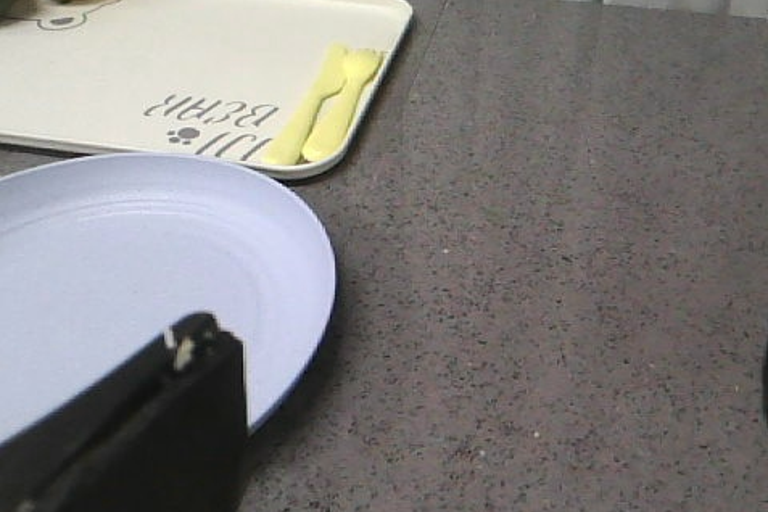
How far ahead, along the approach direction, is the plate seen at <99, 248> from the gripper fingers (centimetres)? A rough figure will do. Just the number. 28
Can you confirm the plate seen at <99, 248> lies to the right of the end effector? No
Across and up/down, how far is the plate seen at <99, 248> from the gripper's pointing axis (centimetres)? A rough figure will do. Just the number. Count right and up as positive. [-21, -13]
